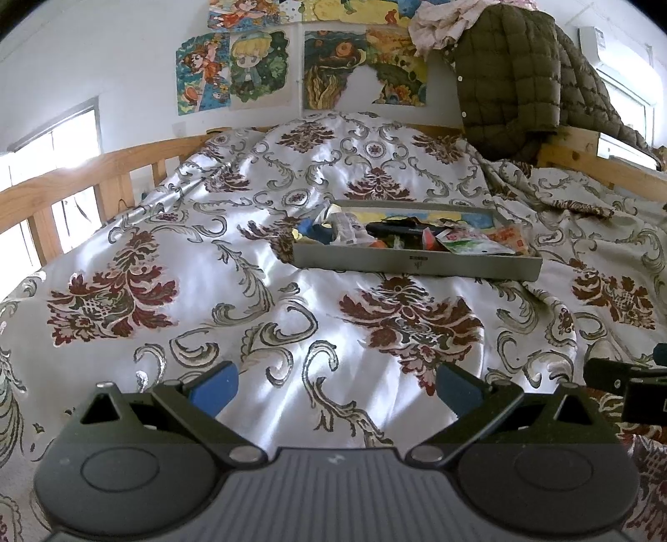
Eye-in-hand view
distance camera to point (354, 273) (cm): 41
point (145, 109) observed depth (cm): 104
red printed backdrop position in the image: not in frame
